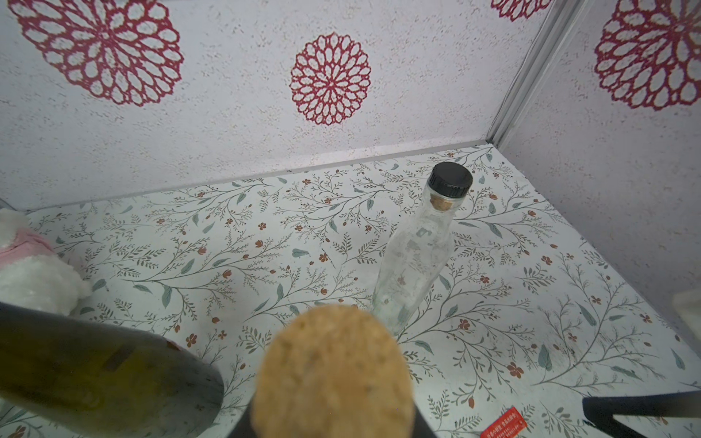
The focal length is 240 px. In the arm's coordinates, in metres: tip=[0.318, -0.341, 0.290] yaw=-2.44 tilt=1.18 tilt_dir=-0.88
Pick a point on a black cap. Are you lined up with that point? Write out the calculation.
Black cap: pixel (451, 178)
Where the gripper would land if it went straight down: (331, 413)
Error right in the picture ≈ 0.092 m
Error up in the picture ≈ 0.120 m
Picture right, in the arm's axes = (cos(yaw), sin(yaw)) = (cos(-2.44), sin(-2.44)) = (-0.764, -0.645)
Picture up, in the arm's axes = (-sin(yaw), cos(yaw)) = (0.645, -0.764)
Move = error right · picture right + error up · picture up = 0.092 · (-0.764, -0.645) + 0.120 · (0.645, -0.764) = (0.007, -0.151) m
Target = tip + move = (0.318, -0.341) + (0.007, -0.151) = (0.325, -0.492) m
Length of the move = √(0.007² + (-0.151)²) = 0.151 m
Lined up (within 0.02 m)? 0.151 ≥ 0.02, so no
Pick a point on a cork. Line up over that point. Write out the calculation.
Cork: pixel (303, 400)
Where the gripper would land if it went straight down: (331, 413)
Error right in the picture ≈ -0.008 m
Error up in the picture ≈ -0.017 m (measured parallel to the ground, though from here the point appears above the landing spot)
Picture right, in the arm's axes = (cos(yaw), sin(yaw)) = (cos(-2.44), sin(-2.44)) = (-0.764, -0.645)
Picture up, in the arm's axes = (-sin(yaw), cos(yaw)) = (0.645, -0.764)
Move = error right · picture right + error up · picture up = -0.008 · (-0.764, -0.645) + (-0.017) · (0.645, -0.764) = (-0.005, 0.018) m
Target = tip + move = (0.318, -0.341) + (-0.005, 0.018) = (0.313, -0.323) m
Length of the move = √((-0.005)² + 0.018²) = 0.019 m
Already lined up (within 0.02 m)? 0.019 < 0.02, so yes
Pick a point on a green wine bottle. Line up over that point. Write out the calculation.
Green wine bottle: pixel (110, 380)
Where the gripper would land if it went straight down: (331, 413)
Error right in the picture ≈ -0.156 m
Error up in the picture ≈ 0.006 m
Picture right, in the arm's axes = (cos(yaw), sin(yaw)) = (cos(-2.44), sin(-2.44)) = (-0.764, -0.645)
Picture up, in the arm's axes = (-sin(yaw), cos(yaw)) = (0.645, -0.764)
Move = error right · picture right + error up · picture up = -0.156 · (-0.764, -0.645) + 0.006 · (0.645, -0.764) = (0.123, 0.096) m
Target = tip + move = (0.318, -0.341) + (0.123, 0.096) = (0.441, -0.245) m
Length of the move = √(0.123² + 0.096²) = 0.156 m
Already lined up (within 0.02 m)? 0.156 ≥ 0.02, so no
